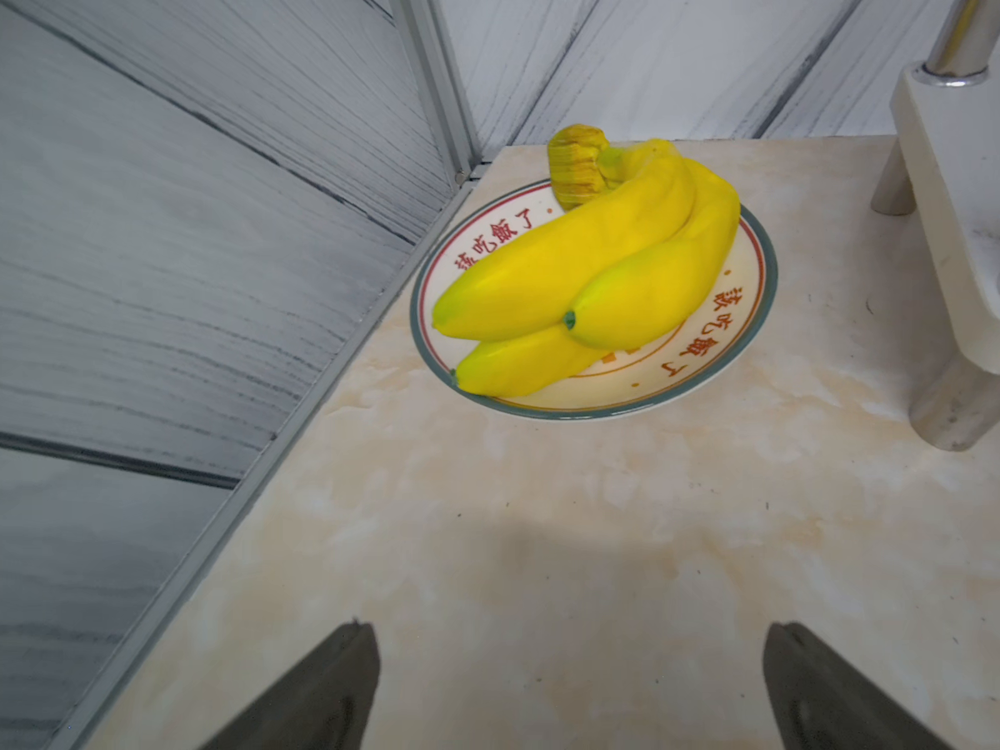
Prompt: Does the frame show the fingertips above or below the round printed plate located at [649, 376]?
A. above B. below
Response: B

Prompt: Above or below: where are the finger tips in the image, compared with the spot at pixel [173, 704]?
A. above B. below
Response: A

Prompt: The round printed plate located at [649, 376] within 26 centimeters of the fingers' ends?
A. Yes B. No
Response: A

